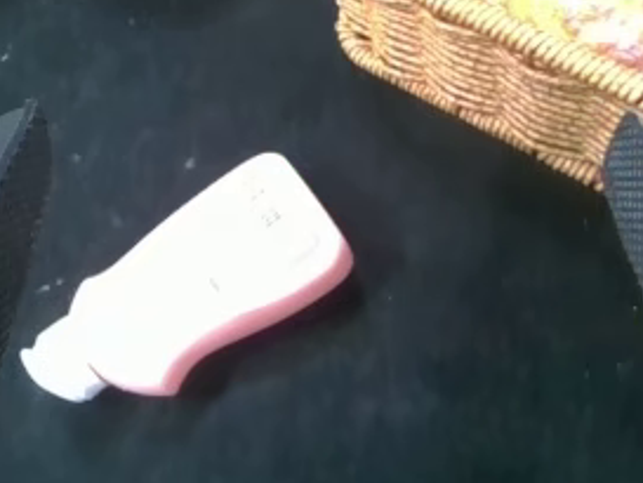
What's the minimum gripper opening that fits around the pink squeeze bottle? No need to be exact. 2 inches
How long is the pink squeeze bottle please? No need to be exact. 4 inches
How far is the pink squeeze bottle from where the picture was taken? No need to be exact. 10 inches
